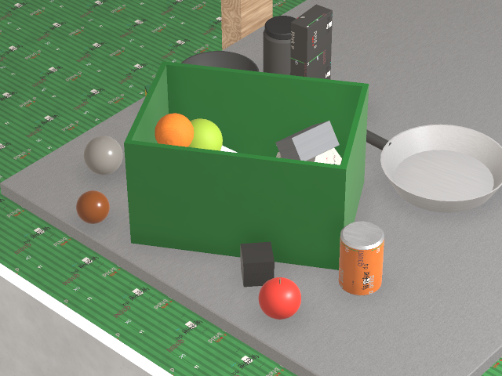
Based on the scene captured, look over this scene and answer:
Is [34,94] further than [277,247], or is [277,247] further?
[34,94]

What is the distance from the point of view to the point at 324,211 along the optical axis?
256.6 cm

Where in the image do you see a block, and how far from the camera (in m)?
(308,142), 2.651 m

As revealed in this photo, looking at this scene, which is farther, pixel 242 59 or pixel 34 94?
pixel 34 94

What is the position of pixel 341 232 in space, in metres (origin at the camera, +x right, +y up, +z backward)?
(0.152, -0.074, -2.551)

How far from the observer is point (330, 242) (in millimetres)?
2605

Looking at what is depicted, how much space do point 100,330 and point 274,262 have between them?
401mm

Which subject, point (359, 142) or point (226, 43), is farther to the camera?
point (226, 43)

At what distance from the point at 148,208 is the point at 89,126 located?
1694mm

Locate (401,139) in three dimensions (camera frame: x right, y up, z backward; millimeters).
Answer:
(287, 93, -2885)

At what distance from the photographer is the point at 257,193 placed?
2.57 meters

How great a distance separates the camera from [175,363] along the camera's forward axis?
11.604 feet

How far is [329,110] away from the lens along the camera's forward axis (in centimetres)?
274.6

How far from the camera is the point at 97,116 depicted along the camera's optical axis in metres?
4.34

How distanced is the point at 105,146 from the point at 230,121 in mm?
237

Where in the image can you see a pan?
[441,166]

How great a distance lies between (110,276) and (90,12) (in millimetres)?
1284

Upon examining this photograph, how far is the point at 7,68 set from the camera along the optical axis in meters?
4.54

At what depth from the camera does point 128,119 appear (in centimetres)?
300.6
